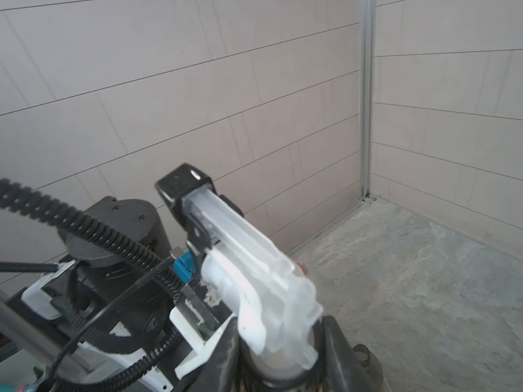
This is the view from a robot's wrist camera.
Work out how the tool tip must move in its own frame to touch the black-and-white nozzle near (252, 278).
=> 1.0 cm to the left, 3.0 cm up and 0.5 cm back.
